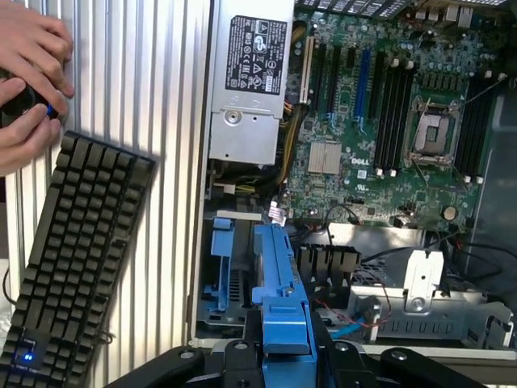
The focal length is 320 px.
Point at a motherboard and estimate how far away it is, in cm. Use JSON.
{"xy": [393, 143], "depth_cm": 46.3}
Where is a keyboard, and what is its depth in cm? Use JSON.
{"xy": [101, 181], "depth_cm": 43.7}
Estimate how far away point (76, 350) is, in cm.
47.5
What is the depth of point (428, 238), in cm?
50.2
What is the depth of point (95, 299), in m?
0.462
